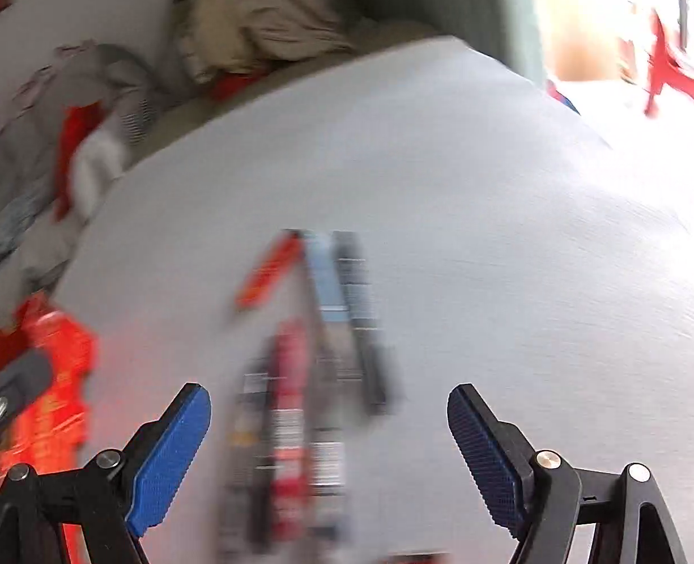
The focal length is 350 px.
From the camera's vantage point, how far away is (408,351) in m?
0.202

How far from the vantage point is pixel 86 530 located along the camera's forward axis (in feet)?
0.129

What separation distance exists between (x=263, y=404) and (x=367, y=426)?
7.0 centimetres

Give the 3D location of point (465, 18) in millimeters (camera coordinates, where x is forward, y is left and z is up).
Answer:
(645, -304, 651)

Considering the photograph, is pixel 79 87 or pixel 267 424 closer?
pixel 267 424

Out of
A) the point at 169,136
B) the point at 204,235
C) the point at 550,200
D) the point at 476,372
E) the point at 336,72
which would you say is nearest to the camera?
the point at 476,372

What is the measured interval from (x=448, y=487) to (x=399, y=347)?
0.087 metres

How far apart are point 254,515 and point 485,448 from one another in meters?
0.152

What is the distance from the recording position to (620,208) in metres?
0.208

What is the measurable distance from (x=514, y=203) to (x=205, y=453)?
0.933 ft

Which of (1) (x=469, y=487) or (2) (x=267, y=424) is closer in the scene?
(1) (x=469, y=487)

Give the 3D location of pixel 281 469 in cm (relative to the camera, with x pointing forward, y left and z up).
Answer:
(17.8, 3.7, -10.8)

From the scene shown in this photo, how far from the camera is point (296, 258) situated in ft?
0.910

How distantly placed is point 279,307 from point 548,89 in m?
0.834

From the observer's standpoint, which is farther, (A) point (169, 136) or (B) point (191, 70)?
(B) point (191, 70)

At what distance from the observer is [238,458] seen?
0.620 feet

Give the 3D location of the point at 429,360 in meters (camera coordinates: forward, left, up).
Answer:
(0.194, -0.048, -0.045)

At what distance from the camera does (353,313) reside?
0.230 meters

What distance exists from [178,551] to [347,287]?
0.721 feet

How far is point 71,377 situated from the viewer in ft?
0.799

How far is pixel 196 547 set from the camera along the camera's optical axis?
15.5 centimetres

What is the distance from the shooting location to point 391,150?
32.9cm

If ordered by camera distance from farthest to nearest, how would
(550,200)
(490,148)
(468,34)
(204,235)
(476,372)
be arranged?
1. (468,34)
2. (204,235)
3. (490,148)
4. (550,200)
5. (476,372)
